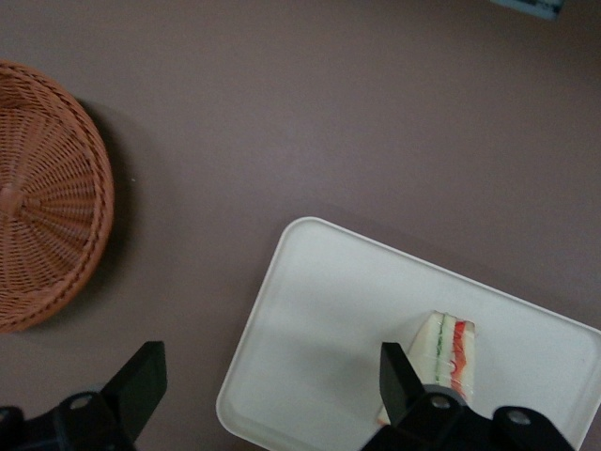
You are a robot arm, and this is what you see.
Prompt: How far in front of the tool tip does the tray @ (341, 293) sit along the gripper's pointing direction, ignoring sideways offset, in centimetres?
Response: 23.9

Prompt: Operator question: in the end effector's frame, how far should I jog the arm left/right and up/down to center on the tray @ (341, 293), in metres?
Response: 0.056 to the right / 0.059 down

